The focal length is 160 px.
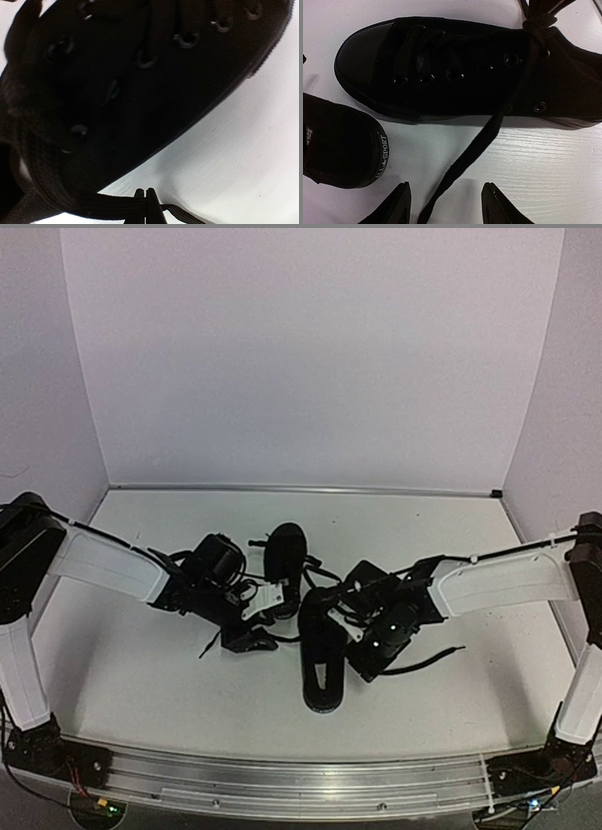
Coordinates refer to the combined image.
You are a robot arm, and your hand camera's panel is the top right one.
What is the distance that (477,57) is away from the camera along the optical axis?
83mm

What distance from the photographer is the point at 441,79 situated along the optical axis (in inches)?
3.41

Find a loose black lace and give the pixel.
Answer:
(490,135)

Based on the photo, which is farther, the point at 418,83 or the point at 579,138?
the point at 579,138

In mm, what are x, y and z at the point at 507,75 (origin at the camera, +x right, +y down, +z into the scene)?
(31, -18, 80)

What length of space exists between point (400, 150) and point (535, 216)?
0.419ft

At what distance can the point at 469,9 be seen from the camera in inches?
6.17

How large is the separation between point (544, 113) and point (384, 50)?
107 millimetres

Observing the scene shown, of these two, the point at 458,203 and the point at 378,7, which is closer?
the point at 458,203

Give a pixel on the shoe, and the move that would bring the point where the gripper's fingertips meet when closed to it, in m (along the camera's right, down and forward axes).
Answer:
(457, 70), offset (0.005, -0.073, -0.009)

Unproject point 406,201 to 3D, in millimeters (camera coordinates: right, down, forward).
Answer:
(-26, 57, 84)

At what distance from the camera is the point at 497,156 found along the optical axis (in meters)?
0.115

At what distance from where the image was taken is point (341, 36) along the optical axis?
0.164 meters

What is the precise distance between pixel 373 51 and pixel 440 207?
124 millimetres

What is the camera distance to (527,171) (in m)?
0.110

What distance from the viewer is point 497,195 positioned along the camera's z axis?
0.074m

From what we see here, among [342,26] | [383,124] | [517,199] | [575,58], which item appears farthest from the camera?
[342,26]

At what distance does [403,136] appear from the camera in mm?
124
